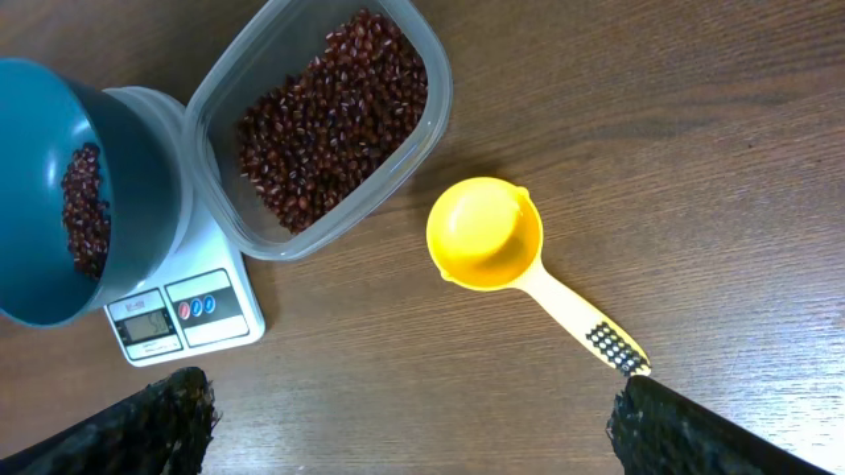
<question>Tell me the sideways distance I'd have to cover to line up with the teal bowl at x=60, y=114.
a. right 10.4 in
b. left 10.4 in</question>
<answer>b</answer>
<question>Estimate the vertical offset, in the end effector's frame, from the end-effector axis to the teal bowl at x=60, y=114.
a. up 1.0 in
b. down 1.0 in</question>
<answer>a</answer>
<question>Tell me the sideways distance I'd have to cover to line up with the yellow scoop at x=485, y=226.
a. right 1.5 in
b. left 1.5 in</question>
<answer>a</answer>
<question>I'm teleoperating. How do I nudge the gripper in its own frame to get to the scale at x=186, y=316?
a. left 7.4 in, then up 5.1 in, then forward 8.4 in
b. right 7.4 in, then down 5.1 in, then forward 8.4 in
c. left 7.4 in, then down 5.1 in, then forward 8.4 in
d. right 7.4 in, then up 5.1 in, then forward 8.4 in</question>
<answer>c</answer>
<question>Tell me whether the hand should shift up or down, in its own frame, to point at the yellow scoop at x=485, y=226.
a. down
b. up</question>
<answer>a</answer>
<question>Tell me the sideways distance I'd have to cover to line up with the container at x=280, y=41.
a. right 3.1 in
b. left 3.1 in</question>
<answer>b</answer>
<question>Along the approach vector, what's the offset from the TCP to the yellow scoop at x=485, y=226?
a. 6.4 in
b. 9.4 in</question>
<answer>a</answer>
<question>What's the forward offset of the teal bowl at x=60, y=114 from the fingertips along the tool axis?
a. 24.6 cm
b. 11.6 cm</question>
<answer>a</answer>
